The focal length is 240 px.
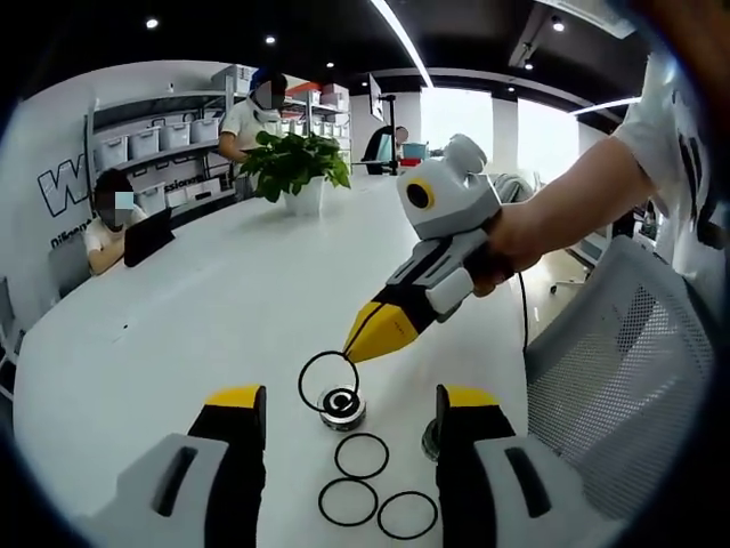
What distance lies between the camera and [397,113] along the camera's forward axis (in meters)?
4.547

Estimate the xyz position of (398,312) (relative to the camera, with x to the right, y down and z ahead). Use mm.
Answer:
(24, 21, 152)

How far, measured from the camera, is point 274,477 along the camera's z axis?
13.6cm

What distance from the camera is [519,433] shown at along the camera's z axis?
0.503 feet

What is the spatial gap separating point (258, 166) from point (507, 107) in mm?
5731

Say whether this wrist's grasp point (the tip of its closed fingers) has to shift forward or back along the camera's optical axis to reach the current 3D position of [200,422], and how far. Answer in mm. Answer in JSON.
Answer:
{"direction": "back", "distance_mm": 52}

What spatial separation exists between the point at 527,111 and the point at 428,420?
610.5 centimetres

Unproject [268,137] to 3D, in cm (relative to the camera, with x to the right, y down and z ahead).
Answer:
(-30.1, -46.2, 65.5)

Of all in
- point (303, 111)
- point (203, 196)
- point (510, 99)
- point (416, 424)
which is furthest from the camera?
point (510, 99)

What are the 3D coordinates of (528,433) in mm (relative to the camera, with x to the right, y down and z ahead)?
(164, 151, 156)

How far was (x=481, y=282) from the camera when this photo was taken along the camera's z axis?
20.3cm

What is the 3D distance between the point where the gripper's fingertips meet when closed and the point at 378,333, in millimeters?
45

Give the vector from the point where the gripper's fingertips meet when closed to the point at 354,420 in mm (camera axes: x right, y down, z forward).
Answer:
(-9, 58, 58)

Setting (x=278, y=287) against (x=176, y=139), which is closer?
(x=278, y=287)

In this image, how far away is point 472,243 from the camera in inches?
6.33

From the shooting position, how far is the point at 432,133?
445.9 centimetres

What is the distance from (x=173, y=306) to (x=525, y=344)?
0.555 meters

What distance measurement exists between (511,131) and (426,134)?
6.549ft

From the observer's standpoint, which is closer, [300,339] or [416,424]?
[416,424]

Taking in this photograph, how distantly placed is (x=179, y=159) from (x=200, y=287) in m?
2.607

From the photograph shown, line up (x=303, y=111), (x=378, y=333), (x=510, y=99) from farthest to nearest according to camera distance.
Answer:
(x=510, y=99) > (x=303, y=111) > (x=378, y=333)

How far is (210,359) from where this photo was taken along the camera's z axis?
9.64 inches

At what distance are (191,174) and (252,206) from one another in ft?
6.569

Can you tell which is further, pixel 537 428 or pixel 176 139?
pixel 176 139

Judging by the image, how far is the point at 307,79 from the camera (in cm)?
327.3

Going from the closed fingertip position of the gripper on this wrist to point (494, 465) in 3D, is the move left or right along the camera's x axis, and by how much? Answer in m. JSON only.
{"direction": "right", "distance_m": 0.034}

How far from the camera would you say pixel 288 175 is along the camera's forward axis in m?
0.678
